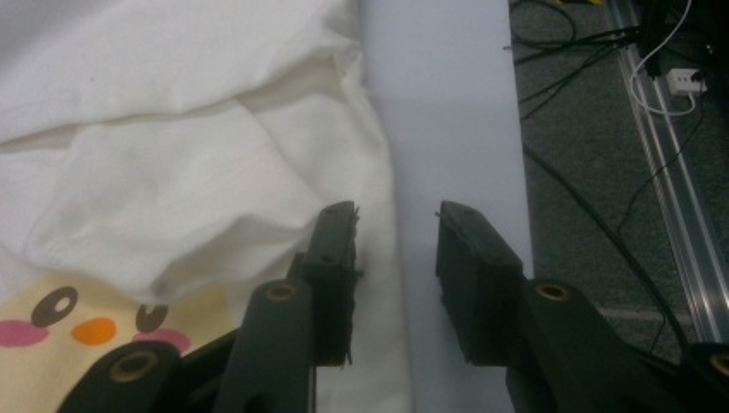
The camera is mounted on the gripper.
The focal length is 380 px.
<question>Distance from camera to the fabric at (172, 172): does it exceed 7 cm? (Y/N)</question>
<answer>Y.</answer>
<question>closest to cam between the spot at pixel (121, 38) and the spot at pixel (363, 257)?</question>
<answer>The spot at pixel (121, 38) and the spot at pixel (363, 257) differ in depth, and the closer of them is the spot at pixel (363, 257).</answer>
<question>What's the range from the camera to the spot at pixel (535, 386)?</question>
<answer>Seen from the camera, the spot at pixel (535, 386) lies at a depth of 6.3 cm.</answer>
